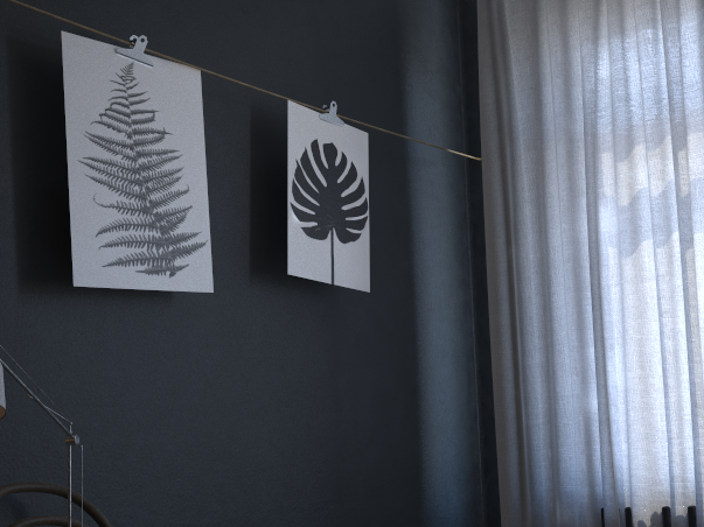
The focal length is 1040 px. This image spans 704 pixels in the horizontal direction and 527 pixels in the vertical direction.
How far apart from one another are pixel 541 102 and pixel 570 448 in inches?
52.0

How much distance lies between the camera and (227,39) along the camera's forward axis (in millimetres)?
3355

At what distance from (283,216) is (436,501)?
4.07ft

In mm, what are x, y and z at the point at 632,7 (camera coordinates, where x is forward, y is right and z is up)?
(3778, 1022, 933)

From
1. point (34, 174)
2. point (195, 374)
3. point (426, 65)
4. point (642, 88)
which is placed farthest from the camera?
point (426, 65)

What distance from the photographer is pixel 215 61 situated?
3.30 metres

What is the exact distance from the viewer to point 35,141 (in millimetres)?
2750

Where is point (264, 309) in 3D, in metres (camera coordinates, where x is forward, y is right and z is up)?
(3.29, -0.27, -0.15)

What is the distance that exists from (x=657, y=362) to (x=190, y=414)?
1616 millimetres

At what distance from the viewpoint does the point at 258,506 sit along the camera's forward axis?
3131 mm

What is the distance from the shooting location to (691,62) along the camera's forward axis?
3594 mm

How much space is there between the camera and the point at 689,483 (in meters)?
3.39

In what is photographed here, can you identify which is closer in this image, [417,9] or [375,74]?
[375,74]

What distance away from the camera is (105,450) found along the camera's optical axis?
9.02ft

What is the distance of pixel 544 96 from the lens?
13.0 feet

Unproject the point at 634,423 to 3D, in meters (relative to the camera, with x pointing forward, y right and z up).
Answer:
(3.49, 0.98, -0.55)

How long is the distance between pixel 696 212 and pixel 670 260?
18 cm

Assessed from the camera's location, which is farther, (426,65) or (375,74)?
(426,65)

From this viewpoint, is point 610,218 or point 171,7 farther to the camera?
point 610,218

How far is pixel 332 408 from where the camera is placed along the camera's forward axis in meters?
3.46

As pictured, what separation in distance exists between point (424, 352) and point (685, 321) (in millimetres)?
995

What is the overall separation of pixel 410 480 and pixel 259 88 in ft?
4.84

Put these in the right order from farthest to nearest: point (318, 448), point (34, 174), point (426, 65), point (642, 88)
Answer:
point (426, 65), point (642, 88), point (318, 448), point (34, 174)
